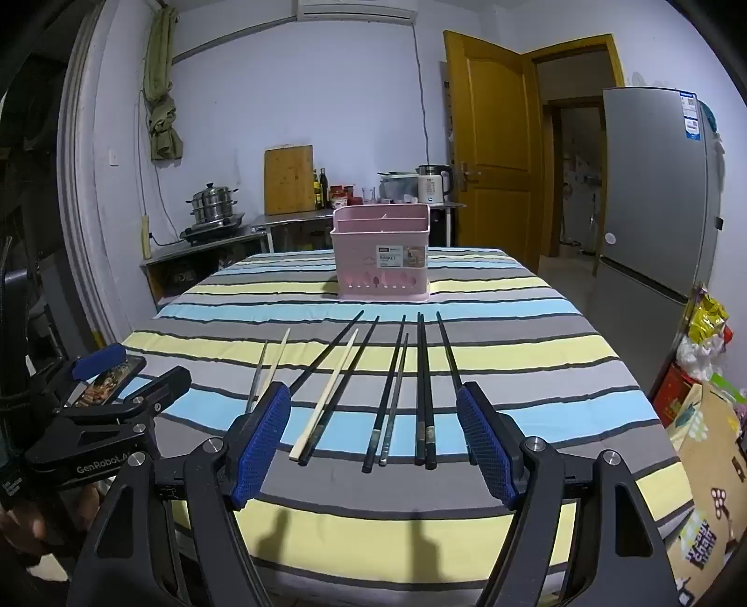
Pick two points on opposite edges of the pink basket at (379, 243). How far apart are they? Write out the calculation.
Real size ≈ 13.8 cm
Edge pixels: (334, 252), (427, 252)
Size in the image = 427 - 334 = 93 px
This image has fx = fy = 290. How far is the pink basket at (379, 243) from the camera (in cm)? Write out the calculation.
Distance = focal length * real size / size in the image = 290 * 13.8 / 93 = 43.0 cm
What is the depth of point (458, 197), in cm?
162.4
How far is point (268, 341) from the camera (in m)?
0.354
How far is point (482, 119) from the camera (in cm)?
143.4
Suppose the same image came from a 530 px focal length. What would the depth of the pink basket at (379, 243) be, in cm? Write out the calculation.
Distance = focal length * real size / size in the image = 530 * 13.8 / 93 = 78.6 cm
